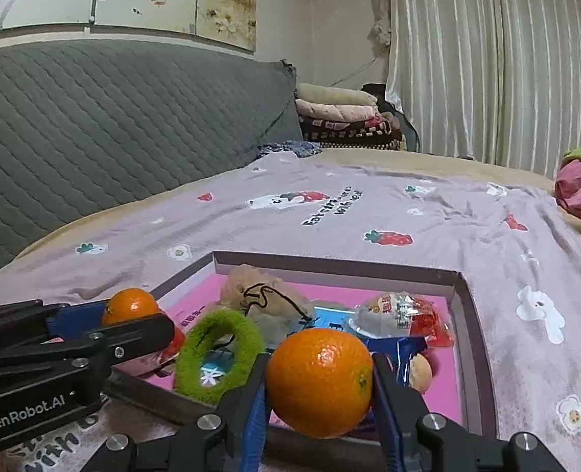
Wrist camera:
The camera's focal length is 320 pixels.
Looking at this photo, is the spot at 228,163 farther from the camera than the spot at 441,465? yes
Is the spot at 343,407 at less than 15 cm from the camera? yes
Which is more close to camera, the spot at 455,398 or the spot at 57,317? the spot at 57,317
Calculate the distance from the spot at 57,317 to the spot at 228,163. 121.1 cm
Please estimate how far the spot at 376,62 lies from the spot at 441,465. 297.8 cm
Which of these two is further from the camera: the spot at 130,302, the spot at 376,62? the spot at 376,62
